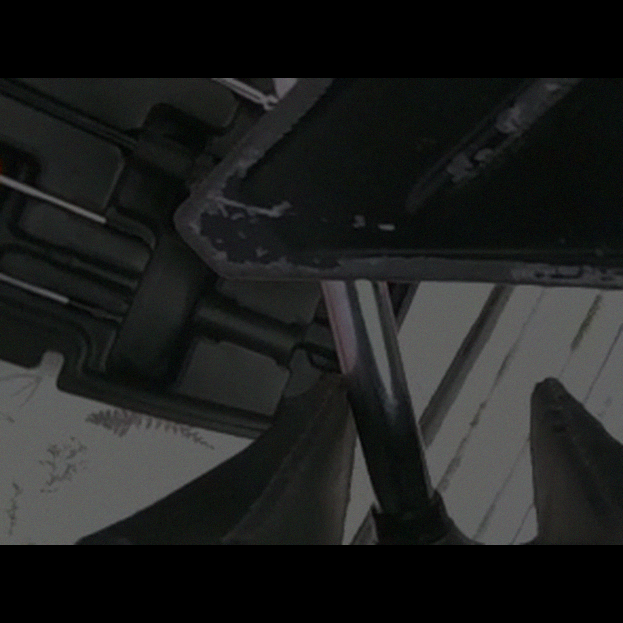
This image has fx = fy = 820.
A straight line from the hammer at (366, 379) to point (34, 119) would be twenty centimetres long.
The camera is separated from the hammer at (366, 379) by thirteen centimetres.
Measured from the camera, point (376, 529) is fourteen centimetres away.
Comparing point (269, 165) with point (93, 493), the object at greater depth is point (93, 493).
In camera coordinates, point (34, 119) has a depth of twenty-nine centimetres.
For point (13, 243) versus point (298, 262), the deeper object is point (13, 243).
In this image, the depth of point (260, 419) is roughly thirty-one centimetres.
